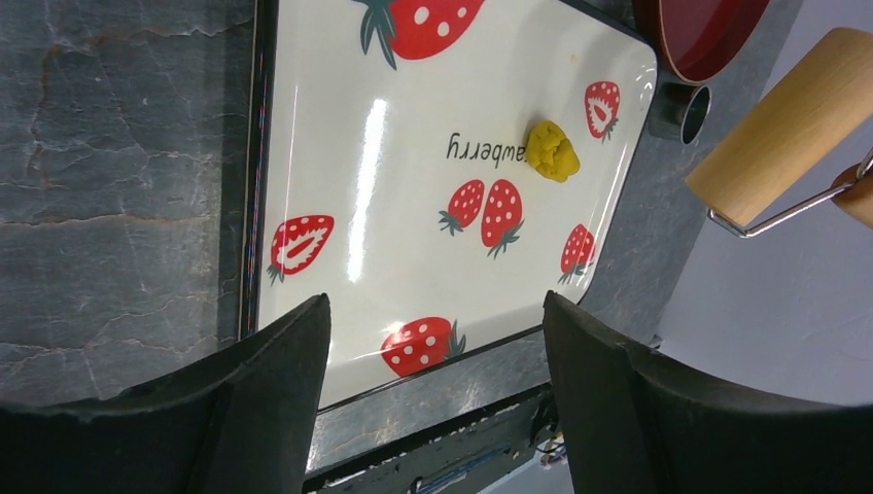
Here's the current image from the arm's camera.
What's the distance from the claw tips to the tan wooden roller at (816,105) (centimetres)? Just the number. 20.6
From the tips of the fingers, how far is it to the tray at (413,221) (centimetres)? Just the number. 13.4
Forward gap along the approach axis between gripper tips and the yellow dough (centimetres)? Just the number. 16.2
Which way is the yellow dough, left or right of the gripper jaws? right
